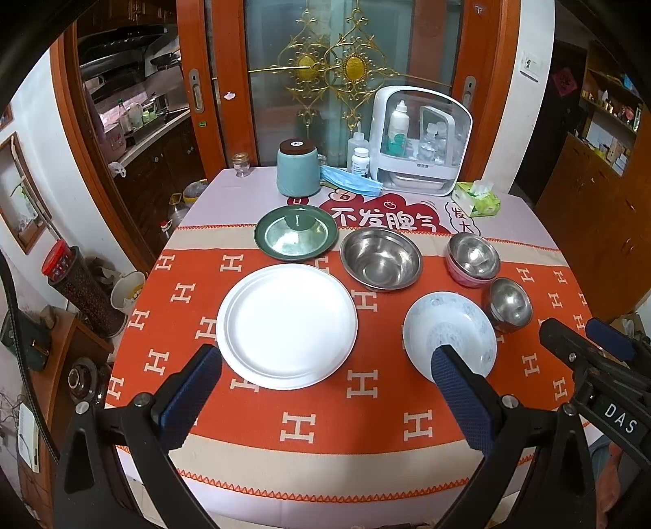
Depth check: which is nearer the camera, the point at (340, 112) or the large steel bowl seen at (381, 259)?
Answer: The large steel bowl seen at (381, 259).
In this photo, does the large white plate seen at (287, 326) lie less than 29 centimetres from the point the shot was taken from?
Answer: Nope.
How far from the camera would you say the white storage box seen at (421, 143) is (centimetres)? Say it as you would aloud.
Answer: Fifty-eight centimetres.
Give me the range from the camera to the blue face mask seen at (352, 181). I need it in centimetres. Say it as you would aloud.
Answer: Sixty-four centimetres.
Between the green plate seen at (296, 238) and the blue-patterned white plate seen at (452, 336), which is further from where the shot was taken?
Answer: The green plate.
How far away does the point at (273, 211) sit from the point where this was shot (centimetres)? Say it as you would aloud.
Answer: Fifty-seven centimetres.
